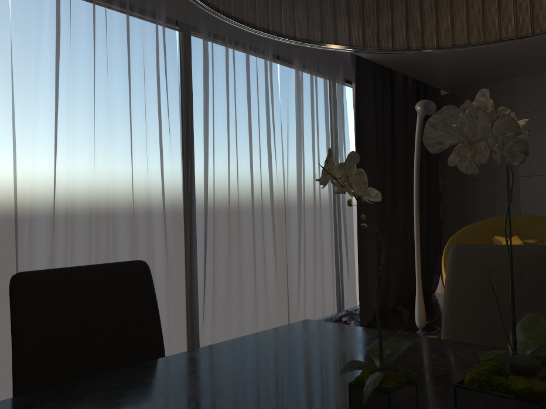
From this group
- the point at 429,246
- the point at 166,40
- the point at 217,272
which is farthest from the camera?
the point at 429,246

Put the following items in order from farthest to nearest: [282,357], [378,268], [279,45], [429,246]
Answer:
[429,246] > [279,45] > [282,357] > [378,268]

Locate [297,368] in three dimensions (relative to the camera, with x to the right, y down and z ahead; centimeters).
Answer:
(5, 35, 109)

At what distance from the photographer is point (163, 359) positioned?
1.23m

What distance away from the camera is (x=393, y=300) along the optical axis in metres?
5.43

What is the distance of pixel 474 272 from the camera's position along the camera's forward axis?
1574 millimetres

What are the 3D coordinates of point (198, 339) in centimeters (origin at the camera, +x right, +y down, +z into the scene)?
(-52, 96, 376)

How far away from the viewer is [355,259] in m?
5.51

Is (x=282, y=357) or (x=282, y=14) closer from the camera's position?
(x=282, y=14)

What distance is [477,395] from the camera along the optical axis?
0.58 metres

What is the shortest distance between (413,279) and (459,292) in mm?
4282

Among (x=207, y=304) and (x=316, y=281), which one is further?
(x=316, y=281)

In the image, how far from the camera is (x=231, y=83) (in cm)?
411

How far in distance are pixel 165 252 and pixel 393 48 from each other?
275cm

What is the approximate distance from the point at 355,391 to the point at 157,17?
3326mm

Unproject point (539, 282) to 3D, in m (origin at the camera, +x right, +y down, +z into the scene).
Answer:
(0.77, 0.23, 1.42)

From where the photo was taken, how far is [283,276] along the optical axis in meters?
4.49

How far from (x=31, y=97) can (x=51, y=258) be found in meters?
0.89

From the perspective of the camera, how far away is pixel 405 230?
5432mm

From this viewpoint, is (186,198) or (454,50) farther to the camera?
(186,198)

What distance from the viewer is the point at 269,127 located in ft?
14.3

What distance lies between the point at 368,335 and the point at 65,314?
2.54 feet

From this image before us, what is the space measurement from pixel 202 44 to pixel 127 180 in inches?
47.3
